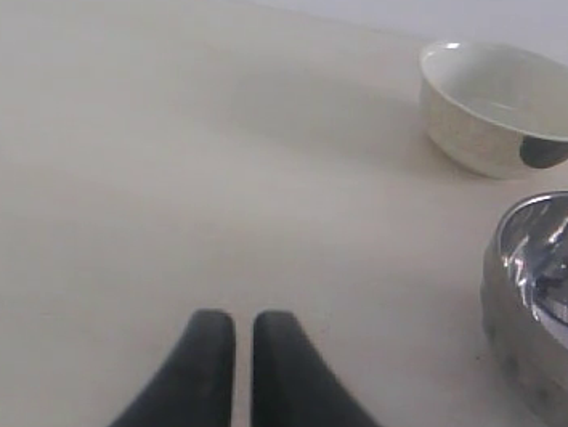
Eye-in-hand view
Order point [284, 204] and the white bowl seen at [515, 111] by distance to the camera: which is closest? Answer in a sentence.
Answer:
Depth-wise, of point [284, 204] and the white bowl seen at [515, 111], the nearer is point [284, 204].
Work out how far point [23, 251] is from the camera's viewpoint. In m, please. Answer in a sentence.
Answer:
The distance between the lens and point [23, 251] is 0.374 m.
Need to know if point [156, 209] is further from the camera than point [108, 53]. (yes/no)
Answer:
no
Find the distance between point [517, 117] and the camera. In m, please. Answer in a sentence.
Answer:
The depth at point [517, 117] is 0.543 m.
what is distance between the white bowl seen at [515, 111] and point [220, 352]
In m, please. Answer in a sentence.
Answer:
Taking depth into account, the white bowl seen at [515, 111] and point [220, 352] are 0.484 m apart.
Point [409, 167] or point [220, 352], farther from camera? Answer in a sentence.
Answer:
For point [409, 167] versus point [220, 352], the deeper object is point [409, 167].
